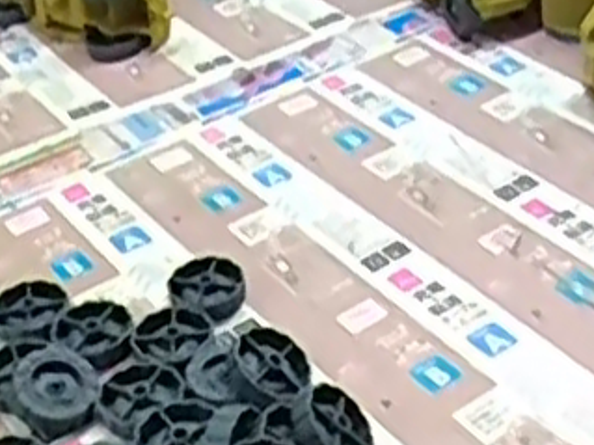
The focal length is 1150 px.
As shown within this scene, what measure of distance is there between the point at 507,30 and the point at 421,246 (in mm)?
263

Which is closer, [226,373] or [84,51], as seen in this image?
[226,373]

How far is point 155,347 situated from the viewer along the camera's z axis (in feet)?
1.829

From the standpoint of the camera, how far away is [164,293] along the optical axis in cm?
59.2

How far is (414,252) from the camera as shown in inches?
24.01

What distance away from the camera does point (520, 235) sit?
2.014ft

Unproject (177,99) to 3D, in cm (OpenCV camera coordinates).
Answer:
(-7.8, -8.1, 75.9)

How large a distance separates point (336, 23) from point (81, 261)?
285 mm

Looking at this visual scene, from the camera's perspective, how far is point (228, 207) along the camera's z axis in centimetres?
66.2

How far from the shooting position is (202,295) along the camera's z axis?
1.913ft

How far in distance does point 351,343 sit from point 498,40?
328 mm

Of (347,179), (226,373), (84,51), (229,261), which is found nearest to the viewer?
(226,373)

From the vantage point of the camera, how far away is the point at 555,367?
21.08 inches

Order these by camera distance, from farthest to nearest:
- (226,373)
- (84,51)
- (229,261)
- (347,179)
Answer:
(84,51), (347,179), (229,261), (226,373)

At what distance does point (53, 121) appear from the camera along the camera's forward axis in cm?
74.9

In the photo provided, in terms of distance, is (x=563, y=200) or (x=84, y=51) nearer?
(x=563, y=200)

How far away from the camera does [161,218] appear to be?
65.7cm

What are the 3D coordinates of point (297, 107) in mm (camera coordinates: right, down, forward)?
(0, -74, 738)

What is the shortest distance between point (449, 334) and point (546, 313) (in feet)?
0.163

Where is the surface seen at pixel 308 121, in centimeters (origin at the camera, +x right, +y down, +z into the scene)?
(0.7, -6.3, 72.3)

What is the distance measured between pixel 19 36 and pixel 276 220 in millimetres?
317

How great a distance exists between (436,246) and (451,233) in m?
0.014

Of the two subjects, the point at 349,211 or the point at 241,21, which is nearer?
the point at 349,211
